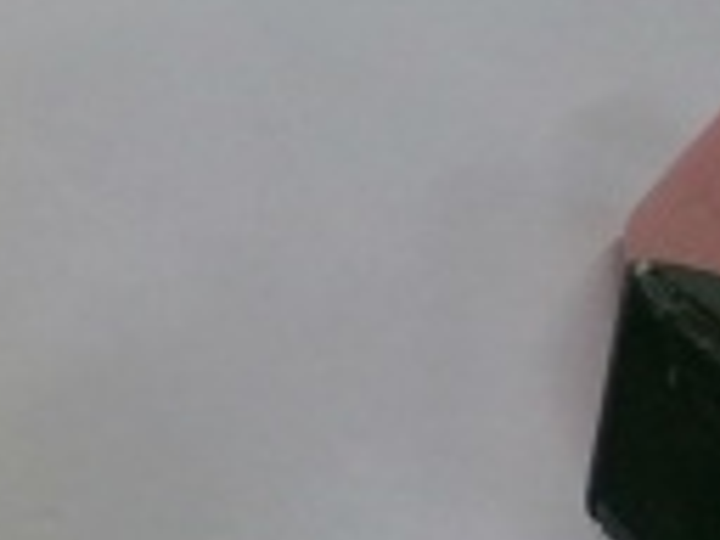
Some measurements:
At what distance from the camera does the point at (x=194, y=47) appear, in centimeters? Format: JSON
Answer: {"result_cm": 26.2}
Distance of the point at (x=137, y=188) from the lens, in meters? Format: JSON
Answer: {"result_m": 0.240}
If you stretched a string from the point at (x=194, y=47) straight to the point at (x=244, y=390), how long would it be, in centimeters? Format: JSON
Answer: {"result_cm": 8.1}
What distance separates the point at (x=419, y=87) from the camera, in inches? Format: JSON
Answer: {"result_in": 10.7}
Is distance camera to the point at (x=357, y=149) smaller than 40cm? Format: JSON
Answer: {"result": true}
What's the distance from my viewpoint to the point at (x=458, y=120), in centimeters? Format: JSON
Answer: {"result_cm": 27.1}
